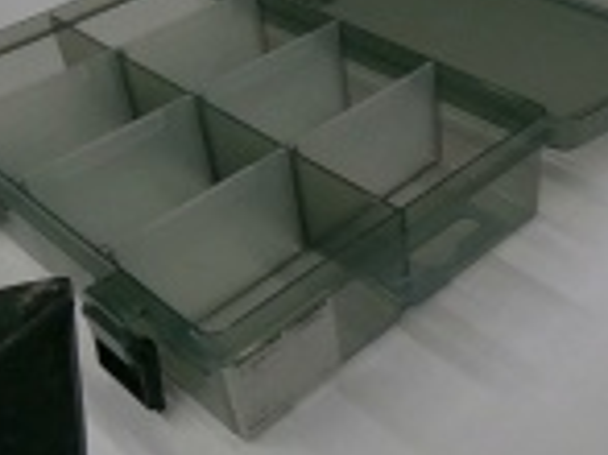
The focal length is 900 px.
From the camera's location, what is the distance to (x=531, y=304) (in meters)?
0.264

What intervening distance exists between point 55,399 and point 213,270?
19.7cm

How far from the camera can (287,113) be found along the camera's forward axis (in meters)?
0.335

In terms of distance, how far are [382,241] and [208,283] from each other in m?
0.061

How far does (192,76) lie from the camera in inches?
14.19

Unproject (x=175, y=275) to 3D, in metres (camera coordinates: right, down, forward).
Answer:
(-0.035, 0.014, 0.264)

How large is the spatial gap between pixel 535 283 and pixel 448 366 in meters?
0.043

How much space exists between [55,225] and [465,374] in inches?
4.76

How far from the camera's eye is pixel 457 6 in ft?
1.345

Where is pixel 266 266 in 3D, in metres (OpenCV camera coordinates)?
(-0.011, 0.012, 0.287)

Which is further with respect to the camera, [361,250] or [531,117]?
[531,117]

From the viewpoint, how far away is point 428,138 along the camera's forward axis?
0.314 metres

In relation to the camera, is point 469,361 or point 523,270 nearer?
point 469,361

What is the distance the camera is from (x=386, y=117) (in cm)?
29.6

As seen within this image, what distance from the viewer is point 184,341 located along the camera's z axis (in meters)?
0.223

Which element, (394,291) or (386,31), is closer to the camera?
(394,291)

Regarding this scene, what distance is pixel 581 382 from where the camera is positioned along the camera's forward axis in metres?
0.238

